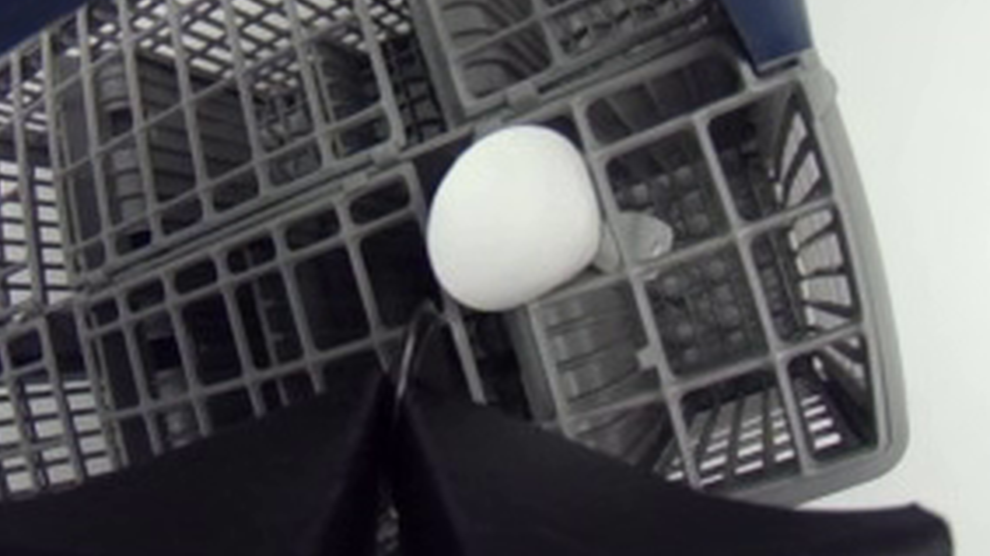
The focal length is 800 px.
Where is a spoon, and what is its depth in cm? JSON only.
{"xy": [512, 222], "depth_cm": 10.3}
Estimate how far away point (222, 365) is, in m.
0.157
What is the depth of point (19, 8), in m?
0.051
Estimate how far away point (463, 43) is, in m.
0.140
